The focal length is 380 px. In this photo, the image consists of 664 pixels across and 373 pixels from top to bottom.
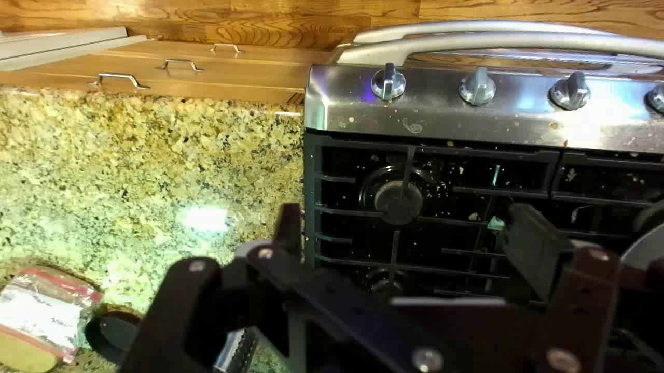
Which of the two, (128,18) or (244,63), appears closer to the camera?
(244,63)

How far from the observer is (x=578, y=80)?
0.519 metres

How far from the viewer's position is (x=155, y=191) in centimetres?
70.4

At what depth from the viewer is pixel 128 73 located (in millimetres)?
717

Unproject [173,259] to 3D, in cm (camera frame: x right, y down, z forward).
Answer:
(-32.9, 14.8, 77.8)

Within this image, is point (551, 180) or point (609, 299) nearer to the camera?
point (609, 299)

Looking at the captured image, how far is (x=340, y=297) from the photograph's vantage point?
0.292 ft

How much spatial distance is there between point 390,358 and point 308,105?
542mm

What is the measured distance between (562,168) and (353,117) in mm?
320

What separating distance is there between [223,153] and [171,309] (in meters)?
0.585

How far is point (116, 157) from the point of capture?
0.682m

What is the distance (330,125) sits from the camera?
0.582 meters

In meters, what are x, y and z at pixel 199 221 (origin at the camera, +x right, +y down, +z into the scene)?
(-0.256, 0.065, 0.723)

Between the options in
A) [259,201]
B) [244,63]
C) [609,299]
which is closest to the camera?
[609,299]

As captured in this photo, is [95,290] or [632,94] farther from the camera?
[95,290]

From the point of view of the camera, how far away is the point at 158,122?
0.638 meters

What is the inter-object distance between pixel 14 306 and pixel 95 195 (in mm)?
309

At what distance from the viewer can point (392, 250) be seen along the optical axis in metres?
0.669

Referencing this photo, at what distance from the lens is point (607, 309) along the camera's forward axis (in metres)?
0.086

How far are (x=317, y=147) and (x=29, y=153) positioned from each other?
543mm

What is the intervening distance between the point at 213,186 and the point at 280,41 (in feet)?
2.072

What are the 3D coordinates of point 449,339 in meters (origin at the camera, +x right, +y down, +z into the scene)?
(0.026, 0.034, 0.085)

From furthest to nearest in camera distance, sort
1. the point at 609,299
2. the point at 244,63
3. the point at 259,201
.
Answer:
the point at 244,63 > the point at 259,201 > the point at 609,299
